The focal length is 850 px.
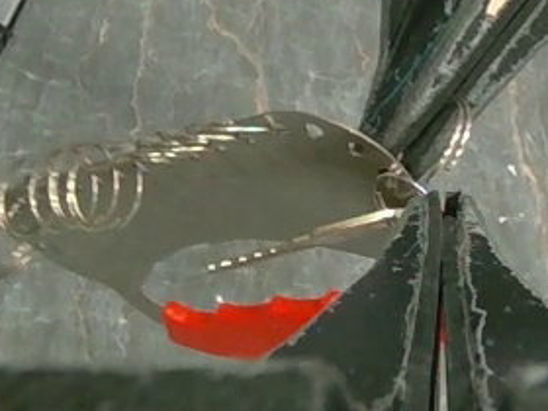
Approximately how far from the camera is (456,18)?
0.537 feet

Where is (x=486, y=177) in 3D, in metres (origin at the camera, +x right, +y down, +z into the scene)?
(0.169, -0.022, 0.659)

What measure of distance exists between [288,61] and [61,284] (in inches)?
8.21

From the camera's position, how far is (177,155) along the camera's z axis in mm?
196

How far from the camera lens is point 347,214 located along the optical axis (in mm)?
188

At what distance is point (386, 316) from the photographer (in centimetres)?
9.1

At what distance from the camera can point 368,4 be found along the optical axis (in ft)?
2.068

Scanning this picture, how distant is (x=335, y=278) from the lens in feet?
1.828

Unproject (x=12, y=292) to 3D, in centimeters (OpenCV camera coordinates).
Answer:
(-12.4, 4.1, 45.8)

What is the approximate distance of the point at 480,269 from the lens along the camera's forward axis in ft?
0.340

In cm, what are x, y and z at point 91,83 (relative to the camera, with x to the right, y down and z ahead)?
(-9.9, -7.0, 50.2)

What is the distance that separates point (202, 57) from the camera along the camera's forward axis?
0.542 metres

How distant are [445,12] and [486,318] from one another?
4.00 inches

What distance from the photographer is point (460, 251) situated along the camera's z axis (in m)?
0.112
